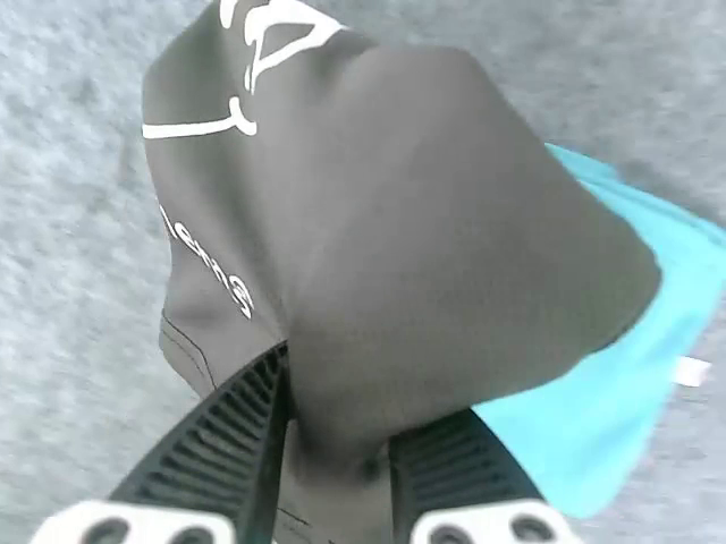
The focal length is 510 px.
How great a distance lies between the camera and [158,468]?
0.278 ft

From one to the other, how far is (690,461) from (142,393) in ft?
0.997

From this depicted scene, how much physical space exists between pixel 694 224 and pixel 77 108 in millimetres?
273

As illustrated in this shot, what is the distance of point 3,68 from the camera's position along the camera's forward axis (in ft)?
0.679

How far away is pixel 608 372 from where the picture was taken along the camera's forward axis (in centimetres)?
23.6

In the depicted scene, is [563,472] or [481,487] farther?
[563,472]

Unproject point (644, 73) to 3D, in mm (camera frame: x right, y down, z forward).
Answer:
(124, -92, 236)

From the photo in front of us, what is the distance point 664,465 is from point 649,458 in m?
0.011

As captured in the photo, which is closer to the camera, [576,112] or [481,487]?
[481,487]

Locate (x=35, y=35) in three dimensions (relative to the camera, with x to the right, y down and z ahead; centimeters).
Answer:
(-13.7, -9.6, 20.5)

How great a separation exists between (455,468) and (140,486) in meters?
0.052

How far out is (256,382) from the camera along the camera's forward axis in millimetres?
111

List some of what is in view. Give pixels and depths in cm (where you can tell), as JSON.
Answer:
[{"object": "teal shirt", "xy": [635, 341], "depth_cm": 23.3}, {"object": "dark shirt", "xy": [397, 204]}]

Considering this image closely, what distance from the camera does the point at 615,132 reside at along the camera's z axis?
0.792 feet

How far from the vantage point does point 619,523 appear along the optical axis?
30.3 centimetres

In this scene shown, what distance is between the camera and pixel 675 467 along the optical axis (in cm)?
29.7

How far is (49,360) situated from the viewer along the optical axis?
0.786ft

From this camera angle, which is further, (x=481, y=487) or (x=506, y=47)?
(x=506, y=47)
